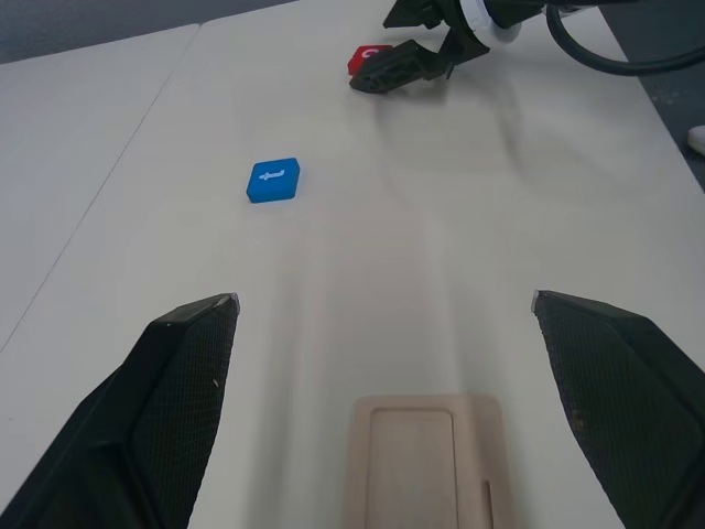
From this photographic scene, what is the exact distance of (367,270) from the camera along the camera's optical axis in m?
0.23

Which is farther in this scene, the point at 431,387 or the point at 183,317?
the point at 431,387

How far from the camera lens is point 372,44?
37.3 cm

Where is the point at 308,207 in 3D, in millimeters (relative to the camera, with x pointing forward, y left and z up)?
(270, 27, 36)

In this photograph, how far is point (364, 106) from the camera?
320 mm

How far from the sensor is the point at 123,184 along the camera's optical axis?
1.090ft

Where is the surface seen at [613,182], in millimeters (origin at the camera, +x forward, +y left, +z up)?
(230, -139, 45)

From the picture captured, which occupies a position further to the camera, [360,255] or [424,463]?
[360,255]

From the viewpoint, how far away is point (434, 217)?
242 millimetres

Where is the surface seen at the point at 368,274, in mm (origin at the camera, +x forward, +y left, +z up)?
(229, -8, -5)

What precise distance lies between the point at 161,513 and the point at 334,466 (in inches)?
4.61

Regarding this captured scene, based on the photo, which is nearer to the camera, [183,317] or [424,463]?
[183,317]

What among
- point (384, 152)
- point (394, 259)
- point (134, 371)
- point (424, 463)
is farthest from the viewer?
point (384, 152)

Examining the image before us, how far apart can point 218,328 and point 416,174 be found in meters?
0.20

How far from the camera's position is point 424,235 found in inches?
9.29

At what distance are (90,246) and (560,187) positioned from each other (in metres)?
0.30

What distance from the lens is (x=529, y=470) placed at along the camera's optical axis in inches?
5.98

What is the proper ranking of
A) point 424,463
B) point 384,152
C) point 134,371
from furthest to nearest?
point 384,152 > point 424,463 > point 134,371

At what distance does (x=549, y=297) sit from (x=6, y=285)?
0.34m

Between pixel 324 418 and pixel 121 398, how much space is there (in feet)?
0.44

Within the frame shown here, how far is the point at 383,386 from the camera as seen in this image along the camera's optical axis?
7.39 inches

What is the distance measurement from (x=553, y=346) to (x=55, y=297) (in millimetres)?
291

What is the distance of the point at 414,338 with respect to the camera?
0.20 metres
